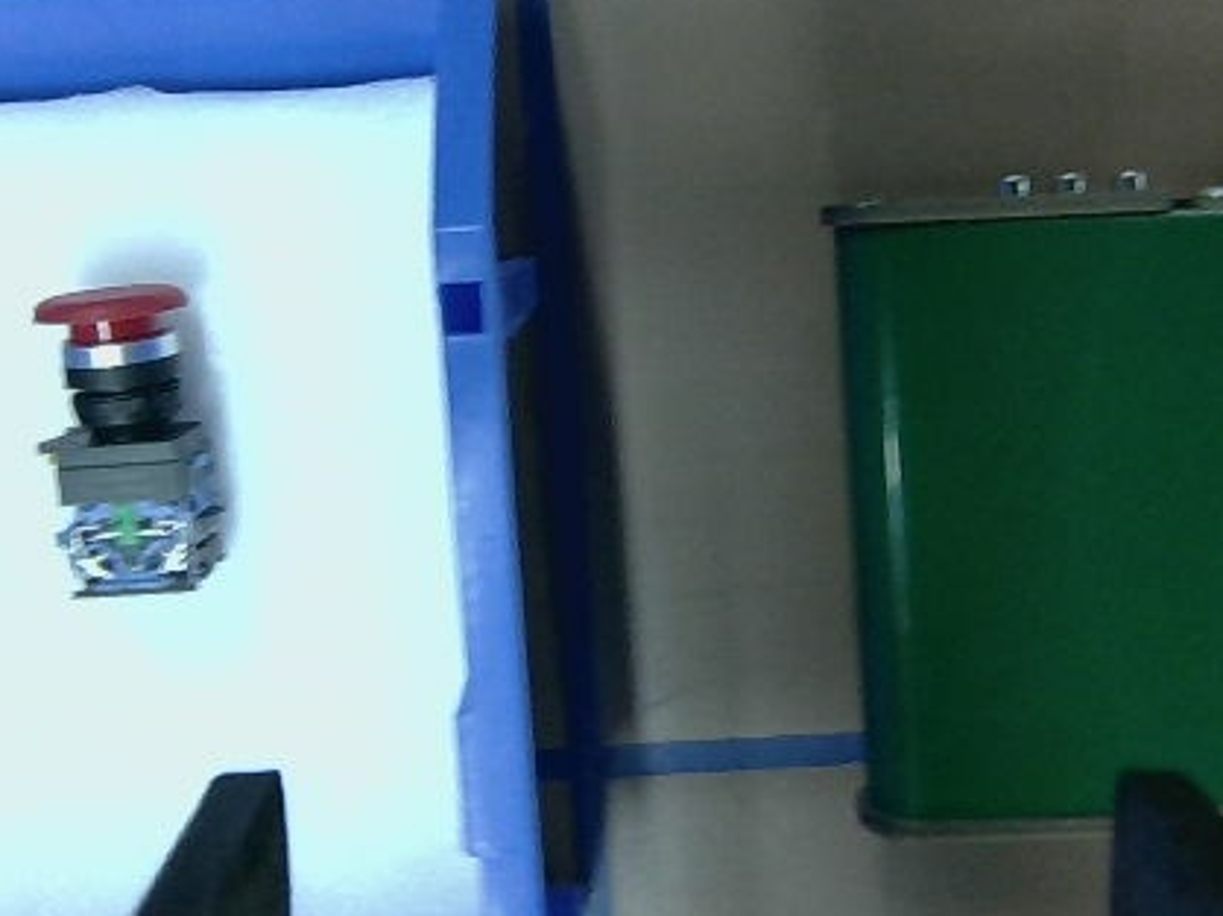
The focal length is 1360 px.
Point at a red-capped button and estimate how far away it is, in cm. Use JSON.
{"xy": [95, 314], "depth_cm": 33.7}
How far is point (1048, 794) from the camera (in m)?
0.341
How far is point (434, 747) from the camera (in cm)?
37.6
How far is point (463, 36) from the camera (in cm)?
30.0
